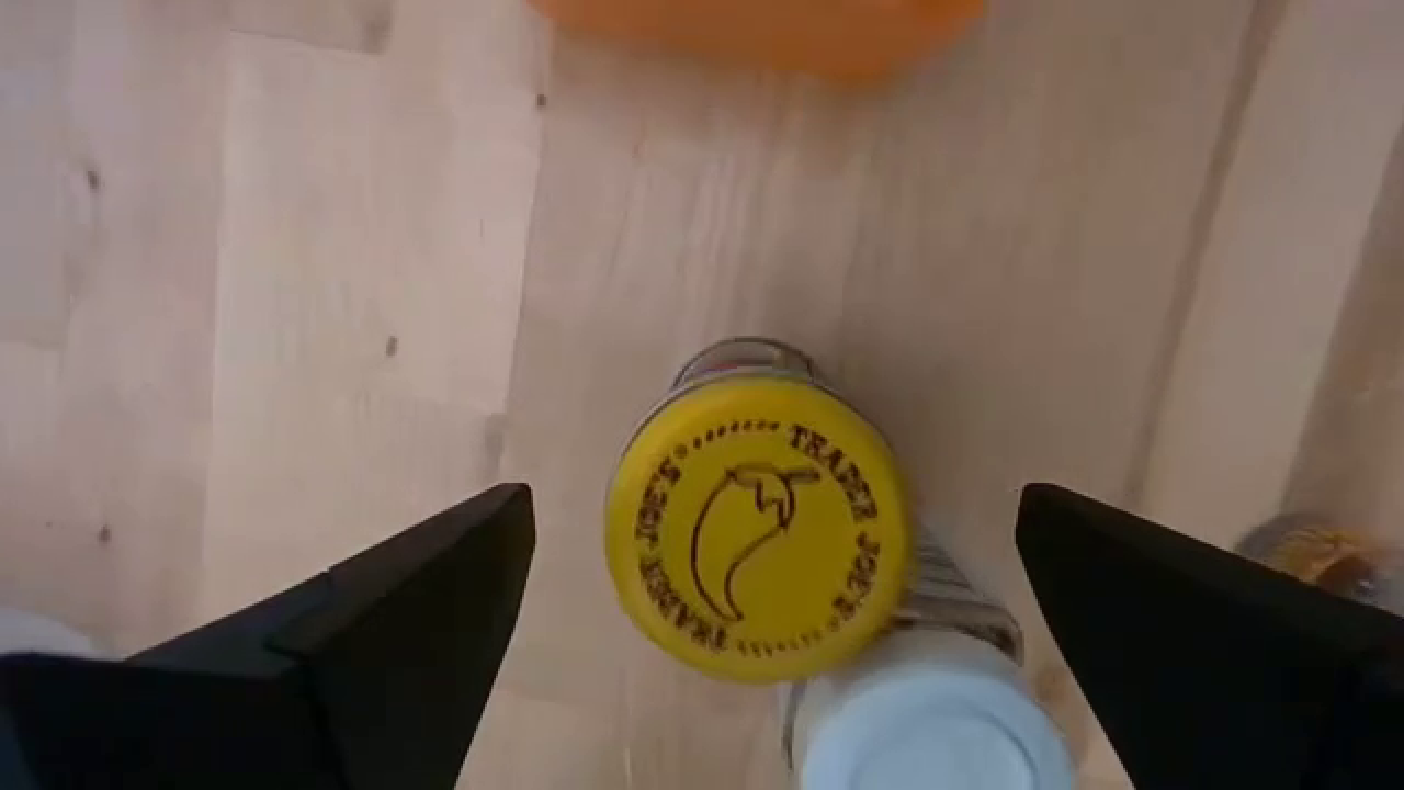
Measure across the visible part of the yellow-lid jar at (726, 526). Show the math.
Real size ≈ 4.6 cm
Edges: (604, 533), (906, 516)
Apparent size = √((906 − 604)² + (533 − 516)²) = 302 px
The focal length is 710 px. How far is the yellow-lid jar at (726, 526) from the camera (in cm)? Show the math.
Distance from the camera = focal length × real size ÷ apparent size = 710 × 4.6 ÷ 302 = 10.8 cm
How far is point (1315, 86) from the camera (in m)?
0.19
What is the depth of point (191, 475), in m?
0.22
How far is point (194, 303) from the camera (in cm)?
21.5
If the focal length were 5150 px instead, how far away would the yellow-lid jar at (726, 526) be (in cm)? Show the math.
Distance from the camera = focal length × real size ÷ apparent size = 5150 × 4.6 ÷ 302 = 78.4 cm
